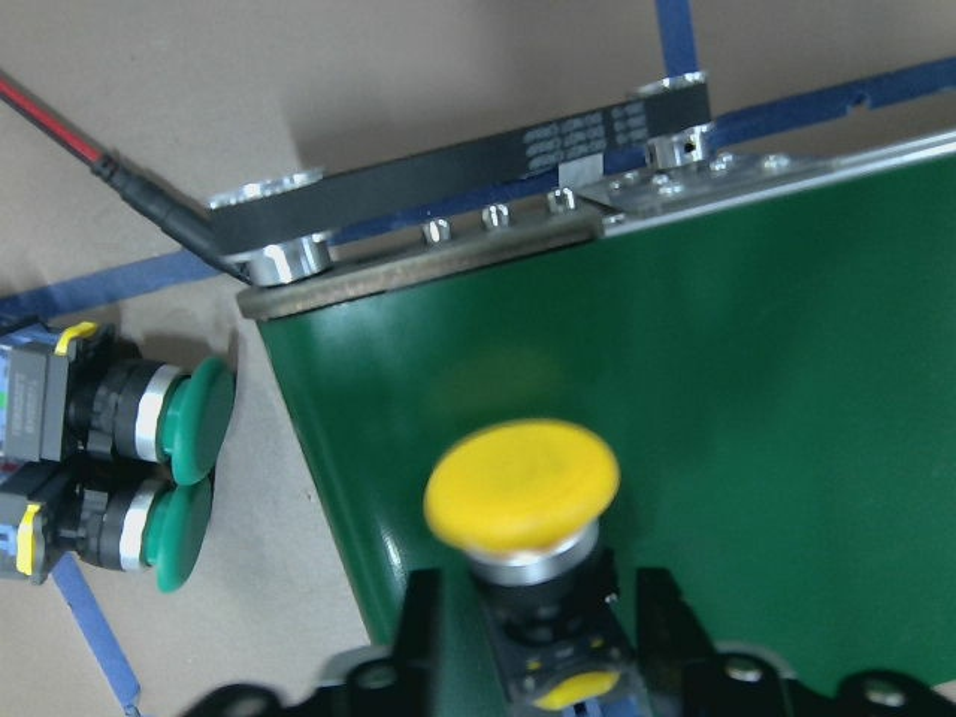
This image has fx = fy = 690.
Find the gripper-frame vertical offset from the pointing axis to the yellow button at (523, 484). Reply in plain English.
=> Jog 1.3 inches up.
please estimate depth for the yellow button at (523, 484)
Reply in plain English.
=> 5.7 inches from the camera.
